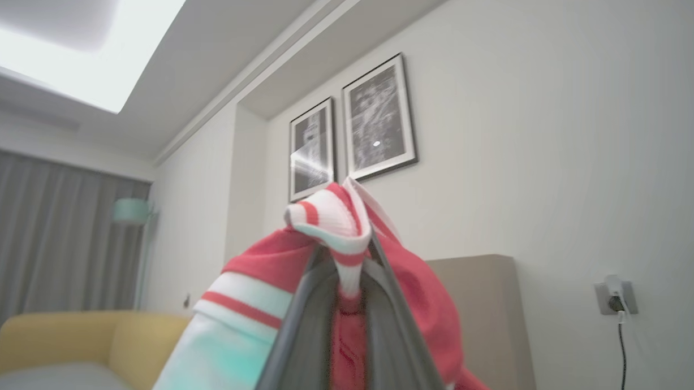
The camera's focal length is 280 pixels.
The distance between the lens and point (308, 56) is 1.64m.
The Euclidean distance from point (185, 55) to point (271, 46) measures 0.63m.
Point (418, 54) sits 1.38m from the camera.
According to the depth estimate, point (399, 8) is 1.39m from the camera.
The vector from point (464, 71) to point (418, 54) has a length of 0.29m.
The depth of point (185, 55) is 1.88m.
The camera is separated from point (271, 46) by 1.78m.
